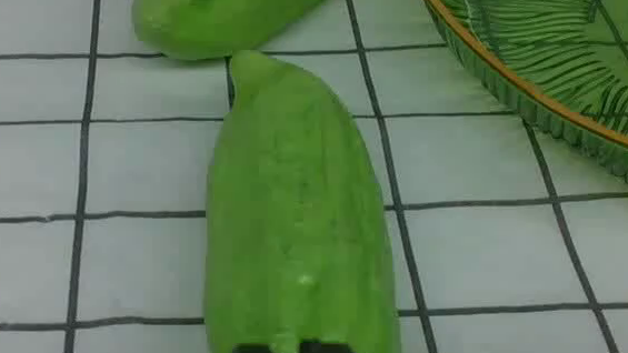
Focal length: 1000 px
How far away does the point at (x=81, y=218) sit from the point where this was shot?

I'd estimate 29.4 centimeters.

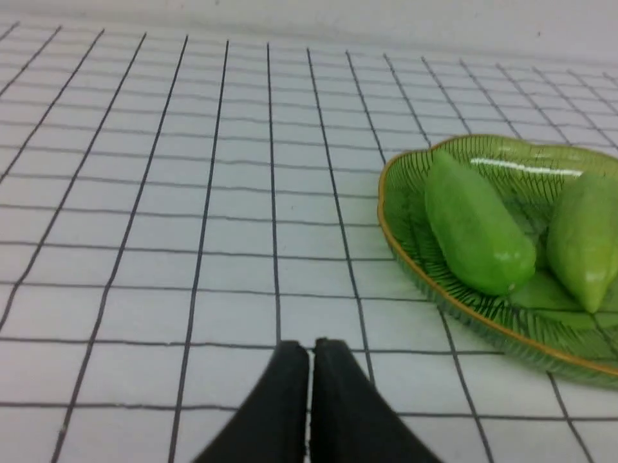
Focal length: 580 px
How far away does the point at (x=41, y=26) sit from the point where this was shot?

I'd estimate 65.2 centimeters.

